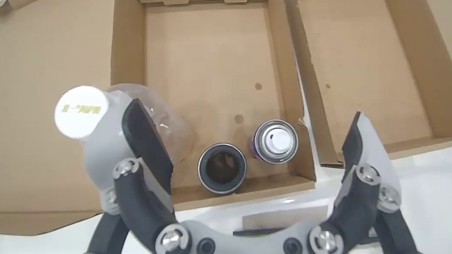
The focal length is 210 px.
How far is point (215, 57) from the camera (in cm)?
31.9
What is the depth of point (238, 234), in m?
0.257
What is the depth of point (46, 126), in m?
0.237
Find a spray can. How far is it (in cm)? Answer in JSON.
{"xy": [275, 140], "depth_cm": 18.4}
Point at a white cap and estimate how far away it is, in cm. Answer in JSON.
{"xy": [82, 117], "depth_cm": 10.8}
